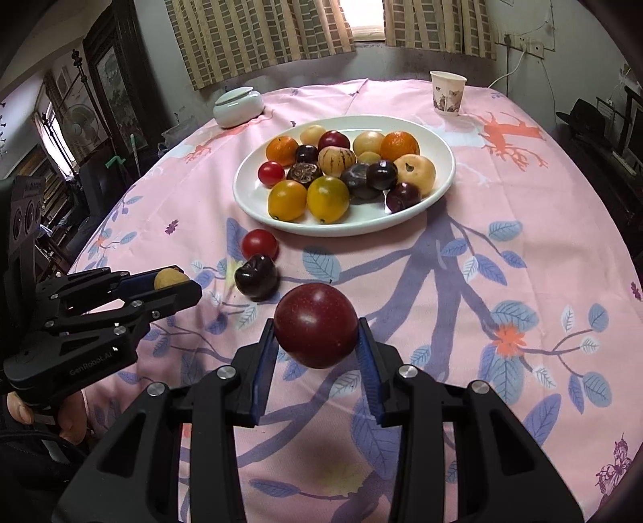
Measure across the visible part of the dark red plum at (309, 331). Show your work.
Physical size: about 3.8 cm
Edge pixels: (288, 353), (345, 296)
Size in the image = sqrt((345 - 288)^2 + (353 - 296)^2) = 81 px
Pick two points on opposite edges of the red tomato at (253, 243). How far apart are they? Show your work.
Physical size: about 3.4 cm
Edge pixels: (240, 243), (278, 245)
Size in the image = sqrt((278 - 240)^2 + (245 - 243)^2) = 38 px
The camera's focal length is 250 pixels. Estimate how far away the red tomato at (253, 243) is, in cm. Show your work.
Depth = focal length * physical size / size in the image = 250 * 3.4 / 38 = 22.4 cm
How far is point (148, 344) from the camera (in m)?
0.186
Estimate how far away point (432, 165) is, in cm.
20.4
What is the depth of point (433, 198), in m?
0.184
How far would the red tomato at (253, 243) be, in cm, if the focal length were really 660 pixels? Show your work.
Depth = focal length * physical size / size in the image = 660 * 3.4 / 38 = 59.1 cm
